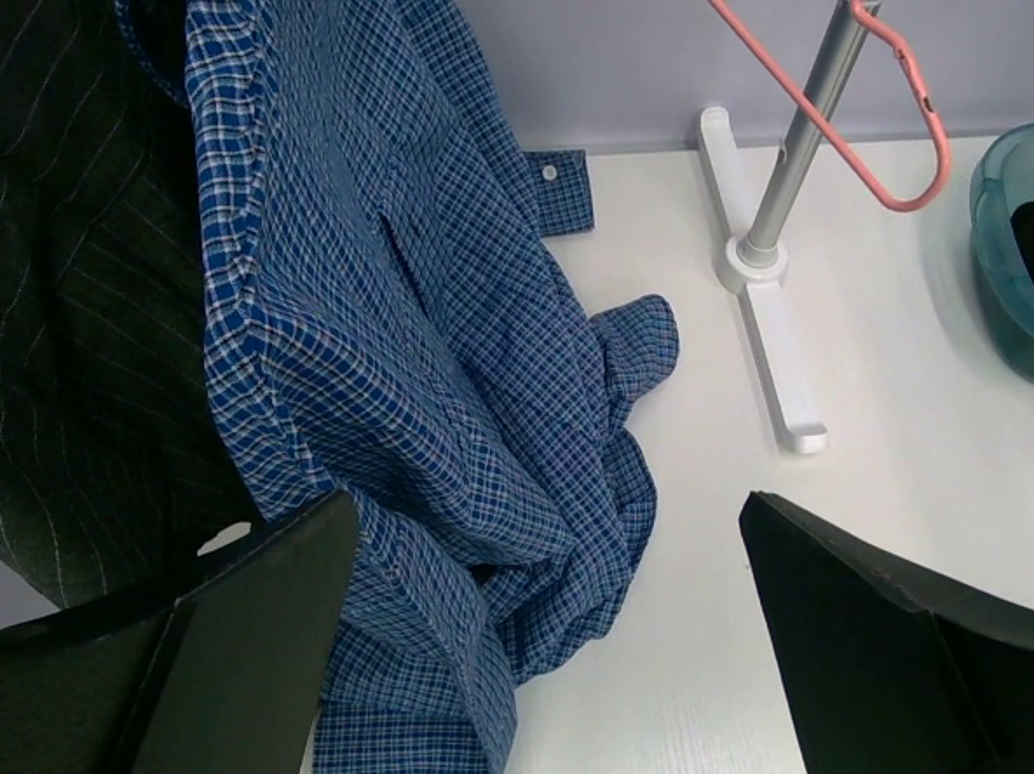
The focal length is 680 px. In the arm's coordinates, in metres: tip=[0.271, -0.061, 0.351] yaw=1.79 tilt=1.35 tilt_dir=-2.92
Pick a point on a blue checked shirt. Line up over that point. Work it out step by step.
Blue checked shirt: pixel (405, 356)
Spot straight below the gripper: (548, 690)
Gap right in the image ≈ -0.059 m
Gap up in the image ≈ 0.097 m
Image right, in the arm's axes = (cos(yaw), sin(yaw)) = (cos(1.79), sin(1.79)) = (-0.217, 0.976)
Image up, in the arm's axes = (-sin(yaw), cos(yaw)) = (-0.976, -0.217)
Move = gap right × image right + gap up × image up = -0.059 × (-0.217, 0.976) + 0.097 × (-0.976, -0.217) = (-0.082, -0.079) m
Goal = tip + move = (0.271, -0.061) + (-0.082, -0.079) = (0.189, -0.140) m
Length of the move = √((-0.082)² + (-0.079)²) = 0.114 m
Lined up already (within 0.02 m)? 0.114 ≥ 0.02, so no
